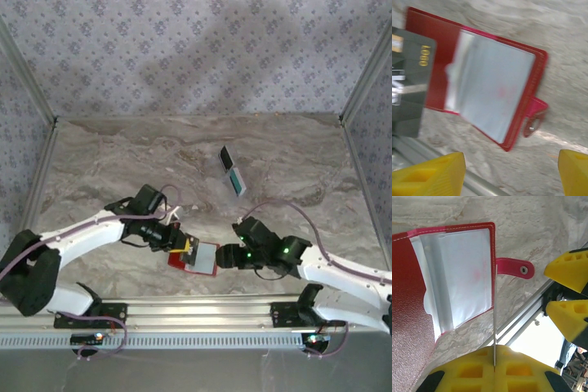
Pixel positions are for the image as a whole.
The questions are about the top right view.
Estimate the left/right move needed to align the gripper with the dark credit card near (405,94). 84 millimetres left
Along the gripper's own up/down axis, how far is the dark credit card near (405,94) from the gripper's pointing line? 21 millimetres up
In the approach direction, what's the distance between the fingertips and the dark credit card near (405,94)? 46 millimetres
